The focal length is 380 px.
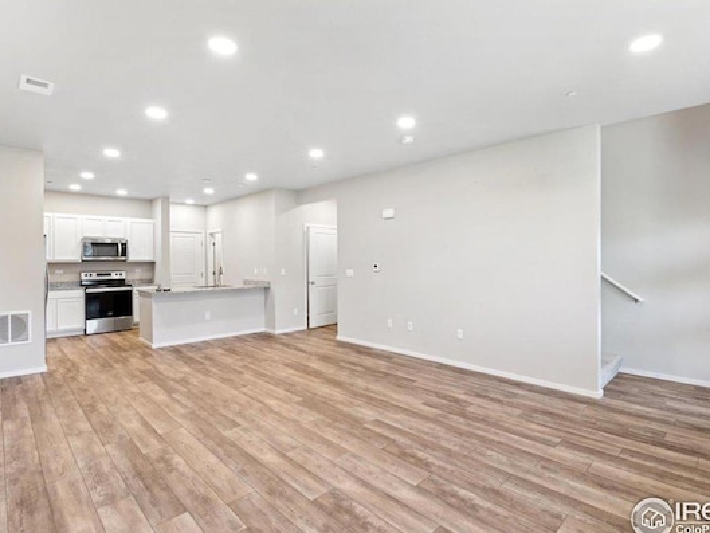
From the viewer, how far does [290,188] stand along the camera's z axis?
22.9ft

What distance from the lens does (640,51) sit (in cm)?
239

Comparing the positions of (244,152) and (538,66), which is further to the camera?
(244,152)

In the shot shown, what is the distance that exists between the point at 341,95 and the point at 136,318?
6697 mm

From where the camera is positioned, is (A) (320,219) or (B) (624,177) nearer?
(B) (624,177)

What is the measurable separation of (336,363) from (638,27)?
4.20m

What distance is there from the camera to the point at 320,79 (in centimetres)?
282

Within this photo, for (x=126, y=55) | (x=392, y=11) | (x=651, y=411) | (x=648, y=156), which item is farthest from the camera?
(x=648, y=156)

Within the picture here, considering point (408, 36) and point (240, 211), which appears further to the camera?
point (240, 211)

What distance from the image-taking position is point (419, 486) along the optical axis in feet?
7.04

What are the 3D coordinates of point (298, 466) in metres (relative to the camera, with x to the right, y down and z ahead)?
(-0.36, 1.30, 2.40)

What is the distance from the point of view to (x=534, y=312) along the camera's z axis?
157 inches

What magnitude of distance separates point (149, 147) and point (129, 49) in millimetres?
2250

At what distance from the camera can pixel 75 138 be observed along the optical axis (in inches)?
163

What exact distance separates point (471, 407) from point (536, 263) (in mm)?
1697

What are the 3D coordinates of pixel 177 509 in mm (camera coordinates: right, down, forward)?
(-936, 1291, 1985)

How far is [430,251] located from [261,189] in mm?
3686

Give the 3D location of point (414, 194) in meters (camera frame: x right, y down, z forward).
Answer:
(0.81, -0.98, 5.14)

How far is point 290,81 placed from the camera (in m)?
2.84

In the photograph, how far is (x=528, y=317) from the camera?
403 cm

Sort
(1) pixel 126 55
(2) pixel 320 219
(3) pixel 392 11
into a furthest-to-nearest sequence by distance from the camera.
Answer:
(2) pixel 320 219, (1) pixel 126 55, (3) pixel 392 11

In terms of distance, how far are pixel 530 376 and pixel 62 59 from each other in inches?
190

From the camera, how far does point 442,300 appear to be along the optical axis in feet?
15.8
